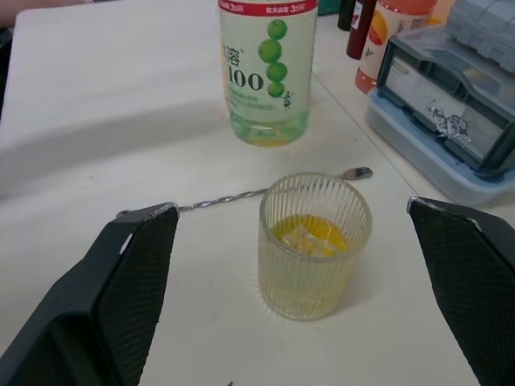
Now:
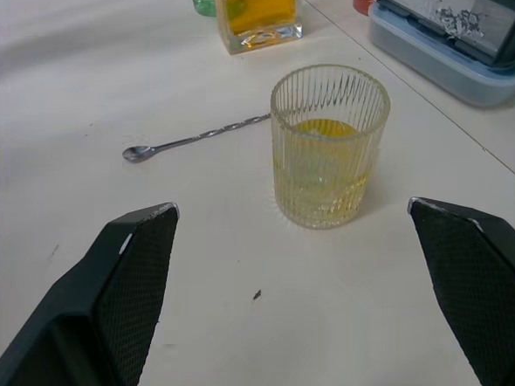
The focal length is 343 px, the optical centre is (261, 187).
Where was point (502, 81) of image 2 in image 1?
[484, 188]
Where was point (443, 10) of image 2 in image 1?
[436, 110]
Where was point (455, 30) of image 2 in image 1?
[445, 129]
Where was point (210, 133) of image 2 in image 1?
[204, 203]
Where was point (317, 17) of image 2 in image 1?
[320, 89]
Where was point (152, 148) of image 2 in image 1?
hidden
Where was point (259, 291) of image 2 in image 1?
[231, 382]
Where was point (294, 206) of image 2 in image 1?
[275, 298]
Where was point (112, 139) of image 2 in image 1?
[107, 199]
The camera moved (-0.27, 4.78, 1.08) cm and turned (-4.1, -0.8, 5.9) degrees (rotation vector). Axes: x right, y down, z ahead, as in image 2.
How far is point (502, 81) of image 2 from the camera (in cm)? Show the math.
Match in image 1: (484, 188)
Lens distortion: small
Corrected for the turn = (484, 188) rotated by (4.1, 0.8, -5.9) degrees = (490, 140)
Disparity in y = 140 − 81 = 59 px
Pixels from centre = 140 − 187 = -47 px
Depth = (focal length × move down − pixels from centre × move ahead) / disparity = (343 × 4.78 − (-47) × 1.08) / 59 = (1639.54 − (-50.76)) / 59 = 1690.3 / 59 = 28.6 cm
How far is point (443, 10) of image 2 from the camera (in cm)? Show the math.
Match in image 1: (436, 110)
Lens distortion: small
Corrected for the turn = (436, 110) rotated by (4.1, 0.8, -5.9) degrees = (435, 65)
Disparity in y = 65 − 10 = 55 px
Pixels from centre = 65 − 187 = -122 px
Depth = (focal length × move down − pixels from centre × move ahead) / disparity = (343 × 4.78 − (-122) × 1.08) / 55 = (1639.54 − (-131.76)) / 55 = 1771.3 / 55 = 32.2 cm
